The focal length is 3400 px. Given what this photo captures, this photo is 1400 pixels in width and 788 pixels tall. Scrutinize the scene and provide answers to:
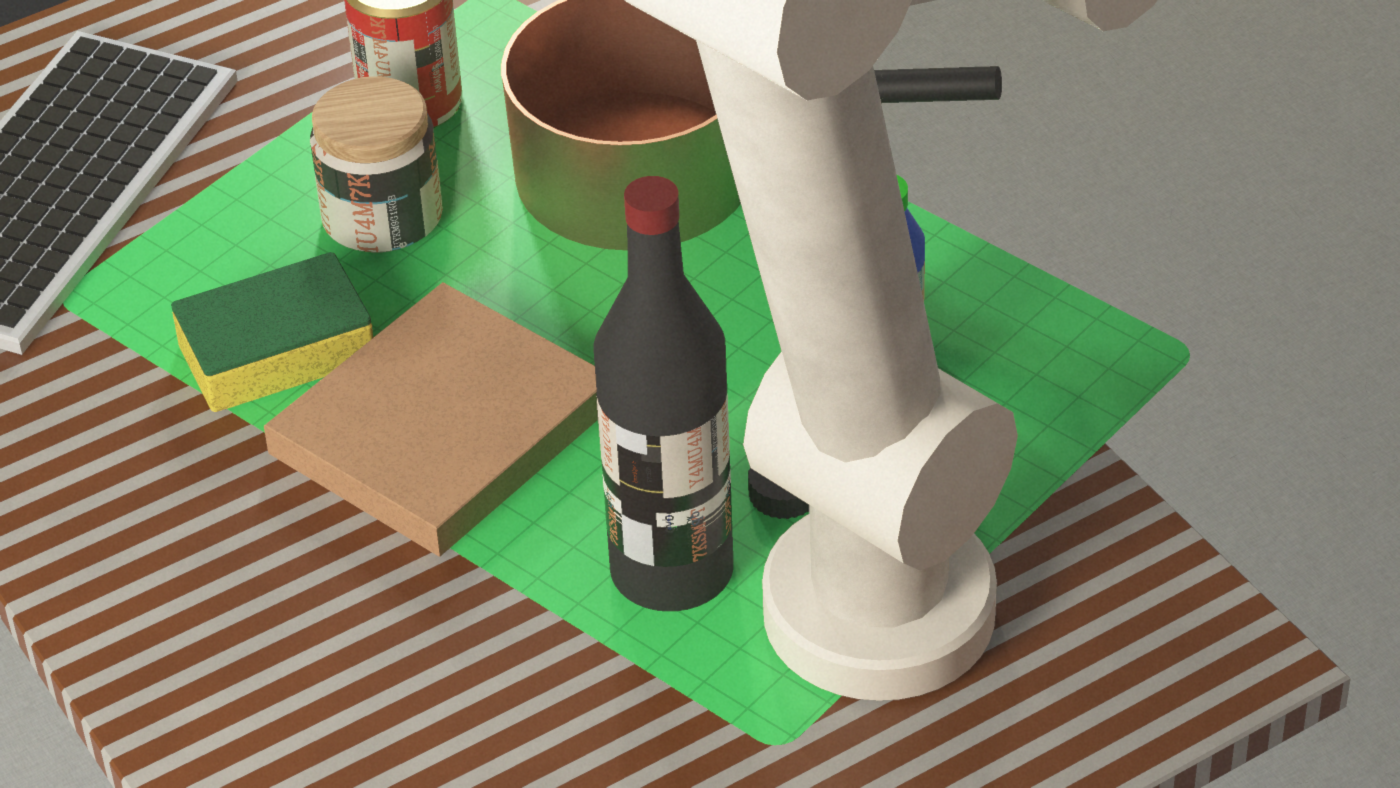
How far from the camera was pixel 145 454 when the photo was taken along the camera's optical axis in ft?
7.10

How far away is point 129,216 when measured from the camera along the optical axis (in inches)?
91.48

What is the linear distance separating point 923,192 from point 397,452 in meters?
1.61

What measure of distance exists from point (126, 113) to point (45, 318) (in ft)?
0.66

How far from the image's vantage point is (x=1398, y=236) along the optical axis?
3.57 meters

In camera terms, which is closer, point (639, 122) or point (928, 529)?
point (928, 529)

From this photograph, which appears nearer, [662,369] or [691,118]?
[662,369]

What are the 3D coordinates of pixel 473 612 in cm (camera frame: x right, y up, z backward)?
(-13.7, -13.2, -205.8)

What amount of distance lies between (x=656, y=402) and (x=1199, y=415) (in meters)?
1.55

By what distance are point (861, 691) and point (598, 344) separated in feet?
0.84

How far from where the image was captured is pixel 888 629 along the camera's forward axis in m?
1.99

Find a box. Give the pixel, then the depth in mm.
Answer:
(438,418), 2141 mm

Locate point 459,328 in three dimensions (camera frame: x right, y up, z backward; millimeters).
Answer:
(-155, 42, -2199)

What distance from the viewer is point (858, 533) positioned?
1919mm

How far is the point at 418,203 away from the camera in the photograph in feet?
7.45

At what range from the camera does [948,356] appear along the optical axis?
86.79 inches

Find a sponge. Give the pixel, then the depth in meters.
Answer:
[271,330], 2.186 meters

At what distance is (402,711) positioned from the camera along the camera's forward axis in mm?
2004

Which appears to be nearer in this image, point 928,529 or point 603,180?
point 928,529
